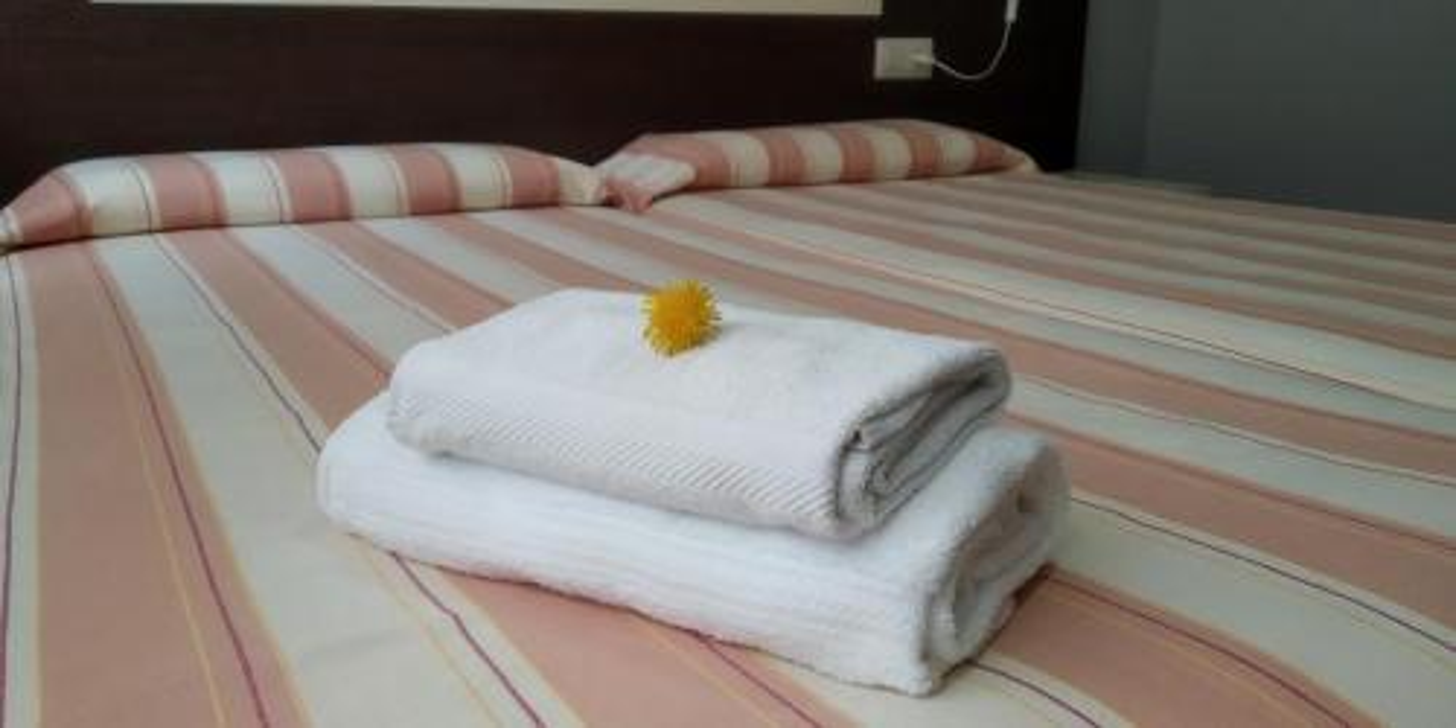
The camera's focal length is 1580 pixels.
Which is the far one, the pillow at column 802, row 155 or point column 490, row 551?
pillow at column 802, row 155
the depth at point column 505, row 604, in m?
1.128
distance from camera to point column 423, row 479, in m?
1.165
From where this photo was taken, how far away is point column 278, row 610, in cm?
111.4
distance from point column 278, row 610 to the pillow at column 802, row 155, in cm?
185.8
